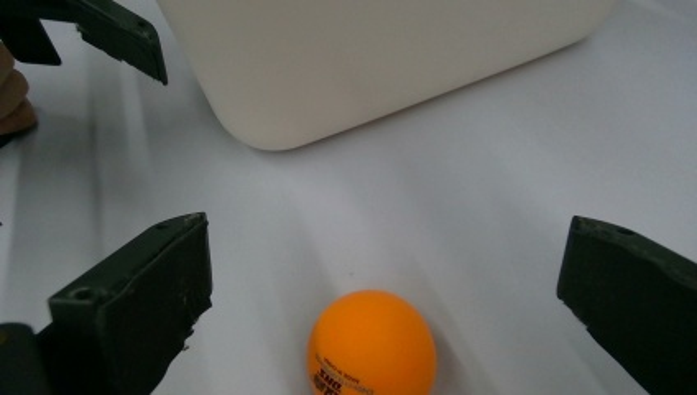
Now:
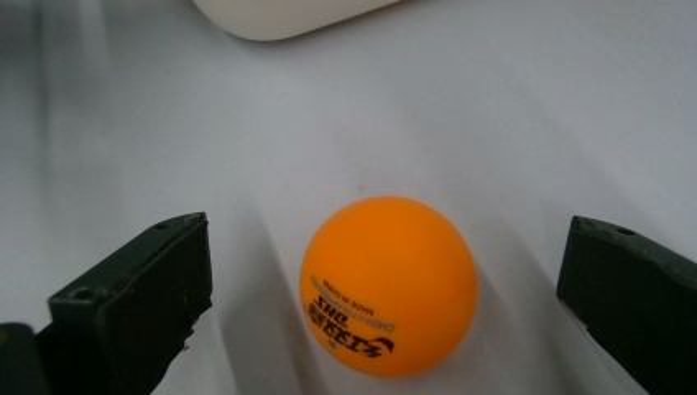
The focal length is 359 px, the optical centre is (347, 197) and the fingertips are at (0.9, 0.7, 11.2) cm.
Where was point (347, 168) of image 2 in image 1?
[343, 256]
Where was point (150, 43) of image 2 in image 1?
[182, 150]
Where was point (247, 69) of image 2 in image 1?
[261, 174]
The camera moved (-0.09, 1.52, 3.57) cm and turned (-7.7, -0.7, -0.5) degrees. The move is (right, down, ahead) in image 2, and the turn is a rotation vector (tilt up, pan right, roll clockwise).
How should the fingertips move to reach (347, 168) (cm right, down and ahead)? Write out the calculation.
Match in image 1: (343, 256)
Lens distortion: small
Without the rotation = (343, 256) rotated by (7.7, 0.7, 0.5) degrees = (347, 207)
Parallax in y = 207 - 168 = 39 px
Pixels from centre = 207 - 197 = 10 px
Depth = (focal length * move down - pixels from centre * move ahead) / parallax = (359 * 1.52 - 10 * 3.57) / 39 = (545.68 - 35.7) / 39 = 509.98 / 39 = 13.1 cm
Right of the camera = (x - centre x) * depth / focal length = (347 - 347) * 13.1 / 359 = 0.0 cm
Down from the camera = (y - centre y) * depth / focal length = (168 - 197) * 13.1 / 359 = -1.1 cm
From the fingertips = (right, down, depth) - fingertips = (0.0, -1.1, 13.1) - (0.9, 0.7, 11.2) = (-0.9, -1.8, 1.9) cm
Between the fingers? no
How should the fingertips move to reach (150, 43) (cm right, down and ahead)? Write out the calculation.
Match in image 1: (182, 150)
Lens distortion: small
Without the rotation = (182, 150) rotated by (7.7, 0.7, 0.5) degrees = (183, 99)
Parallax in y = 99 - 43 = 56 px
Pixels from centre = 99 - 197 = -98 px
Depth = (focal length * move down - pixels from centre * move ahead) / parallax = (359 * 1.52 - (-98) * 3.57) / 56 = (545.68 - (-349.86)) / 56 = 895.54 / 56 = 16.0 cm
Right of the camera = (x - centre x) * depth / focal length = (150 - 347) * 16.0 / 359 = -8.8 cm
Down from the camera = (y - centre y) * depth / focal length = (43 - 197) * 16.0 / 359 = -6.9 cm
From the fingertips = (right, down, depth) - fingertips = (-8.8, -6.9, 16.0) - (0.9, 0.7, 11.2) = (-9.7, -7.6, 4.8) cm
Between the fingers? no
